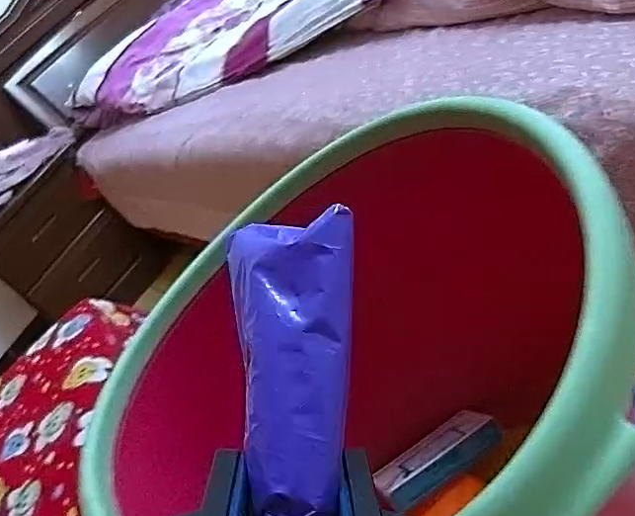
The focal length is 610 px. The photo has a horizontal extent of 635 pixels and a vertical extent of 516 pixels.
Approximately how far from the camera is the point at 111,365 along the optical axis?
382 mm

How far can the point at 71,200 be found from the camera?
1.737 m

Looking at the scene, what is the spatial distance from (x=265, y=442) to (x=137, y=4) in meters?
2.192

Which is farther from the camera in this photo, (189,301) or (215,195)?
(215,195)

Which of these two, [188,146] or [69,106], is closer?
[188,146]

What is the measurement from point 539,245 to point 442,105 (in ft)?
0.255

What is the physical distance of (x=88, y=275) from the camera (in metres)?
1.786

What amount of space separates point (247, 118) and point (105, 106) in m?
0.840

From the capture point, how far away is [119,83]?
1604 mm

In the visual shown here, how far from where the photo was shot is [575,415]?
146mm

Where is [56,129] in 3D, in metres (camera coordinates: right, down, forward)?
(-0.827, -0.422, 1.803)

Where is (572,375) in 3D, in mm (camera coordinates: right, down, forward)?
(68, 30, 151)

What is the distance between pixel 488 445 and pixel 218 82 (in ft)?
3.386

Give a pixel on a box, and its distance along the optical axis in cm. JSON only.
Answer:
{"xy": [438, 445], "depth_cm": 39.1}

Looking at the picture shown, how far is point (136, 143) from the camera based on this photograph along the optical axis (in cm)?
137.7

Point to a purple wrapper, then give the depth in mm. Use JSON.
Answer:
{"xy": [295, 386], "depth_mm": 109}

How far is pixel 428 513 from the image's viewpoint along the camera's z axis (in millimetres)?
370

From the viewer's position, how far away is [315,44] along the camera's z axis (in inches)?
40.33

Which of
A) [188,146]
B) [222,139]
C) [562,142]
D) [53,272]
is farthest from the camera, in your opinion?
[53,272]
